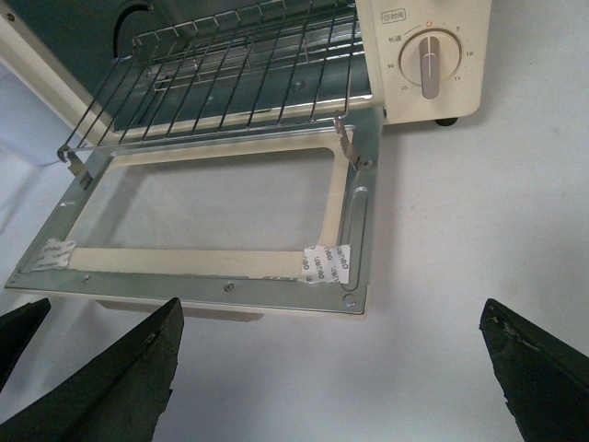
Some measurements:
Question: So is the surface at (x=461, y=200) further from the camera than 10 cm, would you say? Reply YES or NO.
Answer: YES

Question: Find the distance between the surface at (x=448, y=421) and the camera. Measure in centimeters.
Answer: around 18.5 cm

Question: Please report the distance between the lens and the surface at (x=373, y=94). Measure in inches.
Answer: around 10.1 in

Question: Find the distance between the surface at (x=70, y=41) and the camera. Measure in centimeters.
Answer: around 31.9 cm

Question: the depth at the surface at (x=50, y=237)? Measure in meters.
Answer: around 0.300 m

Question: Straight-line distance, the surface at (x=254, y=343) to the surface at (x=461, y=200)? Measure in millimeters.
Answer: around 171 mm

